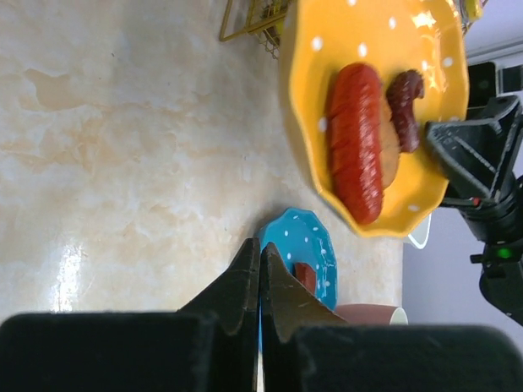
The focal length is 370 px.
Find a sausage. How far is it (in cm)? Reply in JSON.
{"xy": [353, 113], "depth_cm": 20.1}
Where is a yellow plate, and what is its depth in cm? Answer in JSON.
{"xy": [398, 34], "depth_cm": 25.4}
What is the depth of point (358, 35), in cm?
22.7
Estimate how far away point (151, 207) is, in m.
0.323
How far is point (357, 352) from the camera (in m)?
0.031
